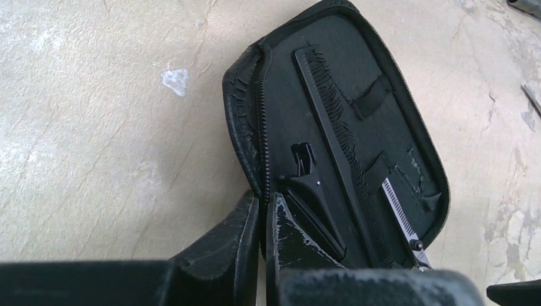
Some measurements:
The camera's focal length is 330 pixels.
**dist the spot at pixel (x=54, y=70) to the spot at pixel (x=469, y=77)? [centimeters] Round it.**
Roughly 37 centimeters.

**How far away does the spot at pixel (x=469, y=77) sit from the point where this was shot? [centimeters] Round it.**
Roughly 34 centimeters.

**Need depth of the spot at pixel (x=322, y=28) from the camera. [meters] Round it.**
Roughly 0.23 meters.

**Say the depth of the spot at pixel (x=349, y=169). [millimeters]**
Roughly 230 millimeters.

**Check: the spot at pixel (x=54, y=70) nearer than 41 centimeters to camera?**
Yes.

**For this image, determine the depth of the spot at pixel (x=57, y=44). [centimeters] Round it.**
Roughly 18 centimeters.

